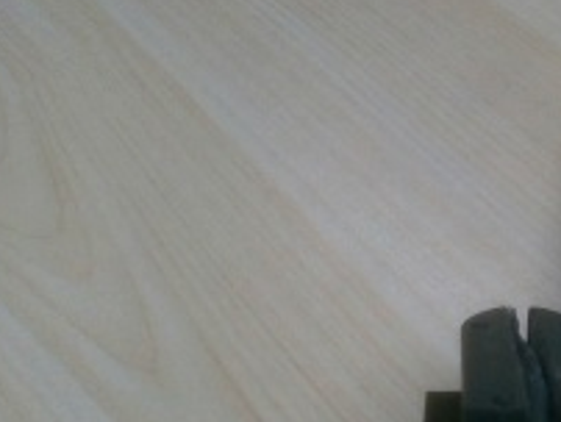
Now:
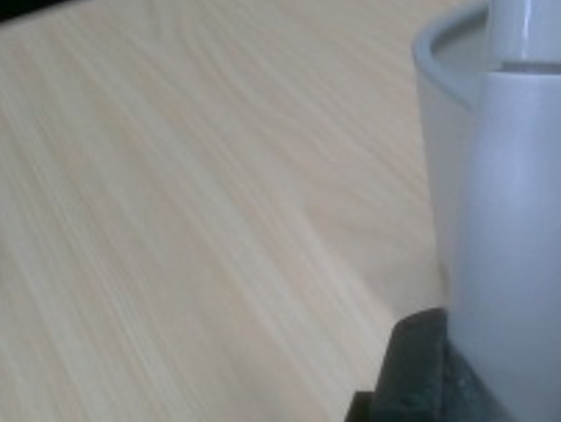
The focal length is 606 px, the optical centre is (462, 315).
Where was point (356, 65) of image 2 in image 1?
out of view
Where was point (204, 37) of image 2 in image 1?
out of view
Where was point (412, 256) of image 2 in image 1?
out of view
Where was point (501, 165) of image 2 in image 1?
moved
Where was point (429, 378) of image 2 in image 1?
on the gripper
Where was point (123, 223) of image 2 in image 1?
out of view
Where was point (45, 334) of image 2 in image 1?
out of view
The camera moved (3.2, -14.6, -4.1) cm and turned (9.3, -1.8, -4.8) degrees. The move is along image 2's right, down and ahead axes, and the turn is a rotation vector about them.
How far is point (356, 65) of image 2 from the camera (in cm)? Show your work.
In image 1: out of view, so can't triangulate
Estimated depth ≈ 38.2 cm
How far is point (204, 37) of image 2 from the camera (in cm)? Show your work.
In image 1: out of view, so can't triangulate
Estimated depth ≈ 39.9 cm
